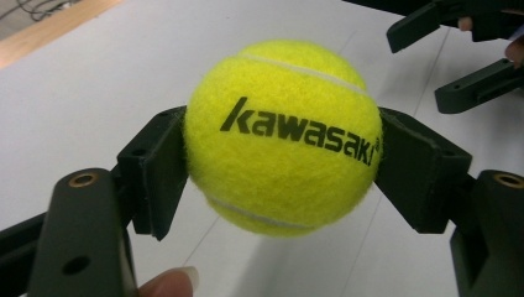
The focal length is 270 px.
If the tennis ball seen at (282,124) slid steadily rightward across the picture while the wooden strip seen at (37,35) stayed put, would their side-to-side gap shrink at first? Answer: no
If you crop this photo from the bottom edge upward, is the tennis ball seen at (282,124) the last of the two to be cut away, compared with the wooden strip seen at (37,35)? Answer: no
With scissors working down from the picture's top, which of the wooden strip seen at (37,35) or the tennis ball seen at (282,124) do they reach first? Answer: the wooden strip
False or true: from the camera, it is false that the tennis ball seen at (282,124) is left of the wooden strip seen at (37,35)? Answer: true
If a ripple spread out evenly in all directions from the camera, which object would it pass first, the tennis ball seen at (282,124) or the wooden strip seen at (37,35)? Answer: the tennis ball
